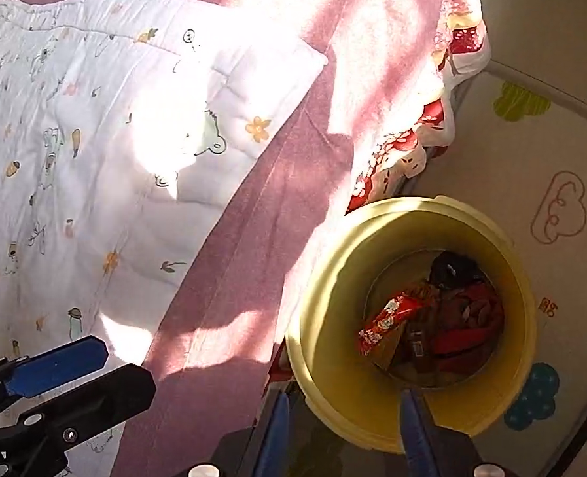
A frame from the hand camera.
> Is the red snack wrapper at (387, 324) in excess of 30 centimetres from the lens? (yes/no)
yes
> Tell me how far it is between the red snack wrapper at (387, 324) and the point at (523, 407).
28.6 centimetres
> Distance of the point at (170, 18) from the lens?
25.1 centimetres
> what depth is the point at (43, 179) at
30.3 centimetres
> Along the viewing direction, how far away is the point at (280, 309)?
39.1 centimetres
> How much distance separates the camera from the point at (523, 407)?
55.1 centimetres
